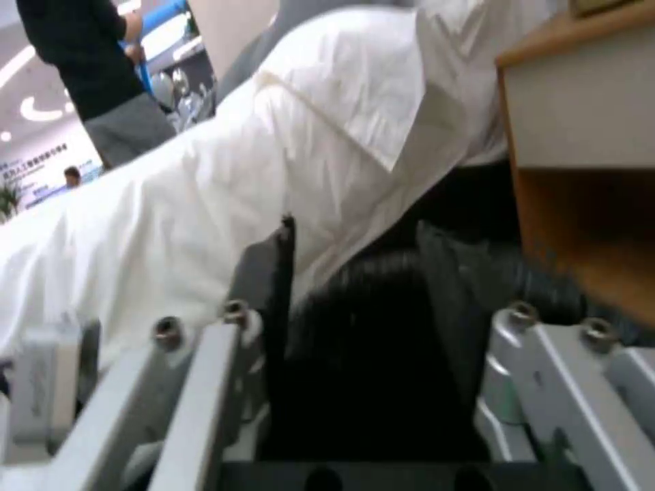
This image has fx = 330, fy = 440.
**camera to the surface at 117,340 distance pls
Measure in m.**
0.409 m

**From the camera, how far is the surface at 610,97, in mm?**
453 mm

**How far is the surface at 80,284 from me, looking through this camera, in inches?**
15.8 in

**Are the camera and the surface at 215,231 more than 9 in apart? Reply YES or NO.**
YES

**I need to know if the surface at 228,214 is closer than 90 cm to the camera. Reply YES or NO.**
YES

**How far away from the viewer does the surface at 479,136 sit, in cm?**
64.4 cm

